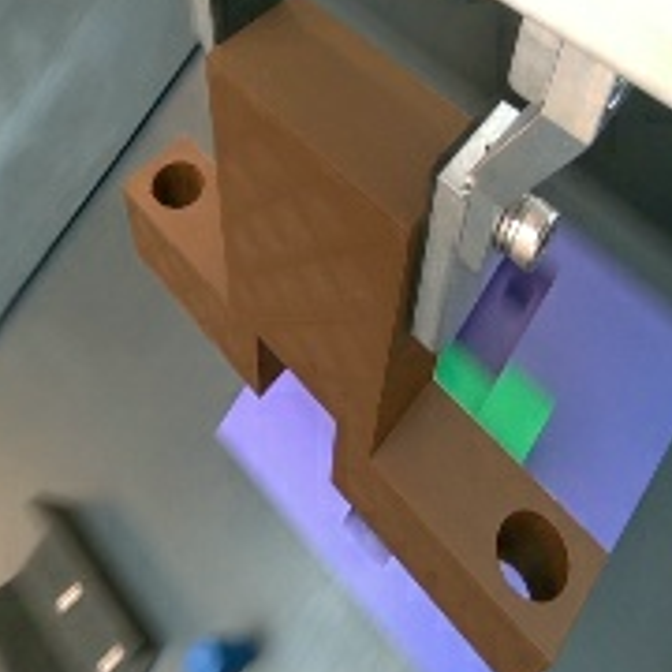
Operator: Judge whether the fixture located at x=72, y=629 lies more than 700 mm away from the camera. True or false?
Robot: False.
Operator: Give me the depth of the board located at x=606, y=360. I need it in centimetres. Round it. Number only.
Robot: 38
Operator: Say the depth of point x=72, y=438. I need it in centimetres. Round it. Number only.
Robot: 48
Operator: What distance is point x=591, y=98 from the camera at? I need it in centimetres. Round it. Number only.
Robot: 8
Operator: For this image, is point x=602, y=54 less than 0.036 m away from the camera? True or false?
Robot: False.
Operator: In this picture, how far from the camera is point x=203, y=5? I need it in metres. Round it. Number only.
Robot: 0.13
